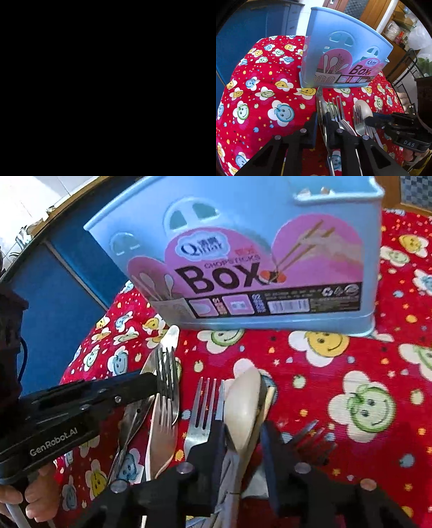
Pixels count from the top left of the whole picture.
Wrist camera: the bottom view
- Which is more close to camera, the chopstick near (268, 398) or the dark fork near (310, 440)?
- the dark fork
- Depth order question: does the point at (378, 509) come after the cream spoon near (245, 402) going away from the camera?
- no
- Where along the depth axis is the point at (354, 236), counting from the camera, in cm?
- 8.1 cm
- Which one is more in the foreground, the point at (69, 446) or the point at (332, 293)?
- the point at (69, 446)
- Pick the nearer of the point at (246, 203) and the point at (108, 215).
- the point at (246, 203)
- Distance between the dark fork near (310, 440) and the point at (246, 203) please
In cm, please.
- 12.7 cm
